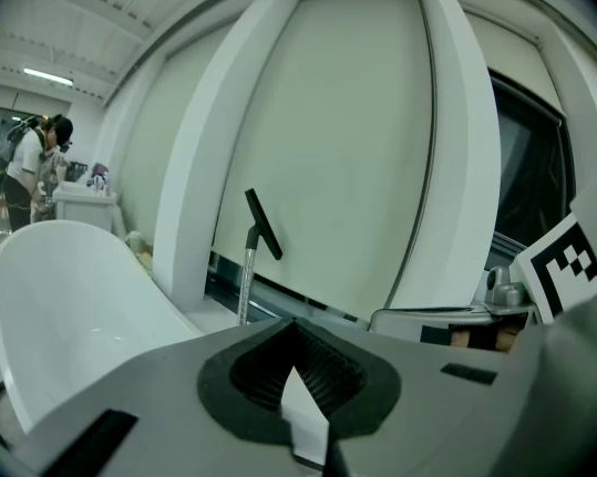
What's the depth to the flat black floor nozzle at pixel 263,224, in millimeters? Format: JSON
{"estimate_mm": 534}
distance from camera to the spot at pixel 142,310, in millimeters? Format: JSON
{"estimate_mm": 539}
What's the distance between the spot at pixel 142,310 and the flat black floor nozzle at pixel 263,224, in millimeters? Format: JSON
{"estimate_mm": 685}
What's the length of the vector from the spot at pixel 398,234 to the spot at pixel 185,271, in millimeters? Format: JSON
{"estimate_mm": 854}
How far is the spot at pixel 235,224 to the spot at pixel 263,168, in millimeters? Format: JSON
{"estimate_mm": 265}
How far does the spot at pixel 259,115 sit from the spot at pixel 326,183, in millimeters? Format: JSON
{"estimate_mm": 460}
